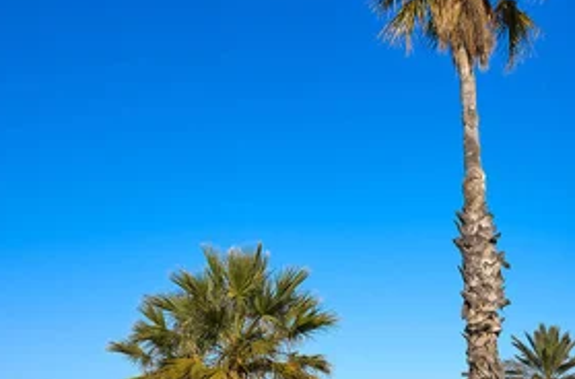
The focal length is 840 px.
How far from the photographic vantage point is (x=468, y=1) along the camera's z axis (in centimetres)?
1440

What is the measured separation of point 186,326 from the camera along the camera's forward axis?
22.2 m

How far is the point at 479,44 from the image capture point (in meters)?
14.4

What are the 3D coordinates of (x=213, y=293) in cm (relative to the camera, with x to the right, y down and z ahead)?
(-194, 273, 2208)

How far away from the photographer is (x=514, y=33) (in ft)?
51.1

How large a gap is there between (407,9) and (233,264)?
9.25 m

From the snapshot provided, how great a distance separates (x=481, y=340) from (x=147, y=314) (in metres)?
14.6

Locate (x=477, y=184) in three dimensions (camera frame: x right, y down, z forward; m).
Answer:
(3.01, -0.08, 13.37)

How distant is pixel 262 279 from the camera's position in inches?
856

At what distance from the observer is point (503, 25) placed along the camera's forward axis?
15545 millimetres

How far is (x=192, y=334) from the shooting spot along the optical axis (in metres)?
22.1

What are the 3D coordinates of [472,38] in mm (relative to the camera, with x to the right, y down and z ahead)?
(3138, -2556, 14322)

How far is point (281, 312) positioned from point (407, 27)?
931cm

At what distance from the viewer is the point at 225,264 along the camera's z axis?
2230cm

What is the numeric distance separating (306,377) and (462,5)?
415 inches

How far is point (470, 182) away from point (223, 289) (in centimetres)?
1028

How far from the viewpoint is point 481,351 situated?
40.8 feet
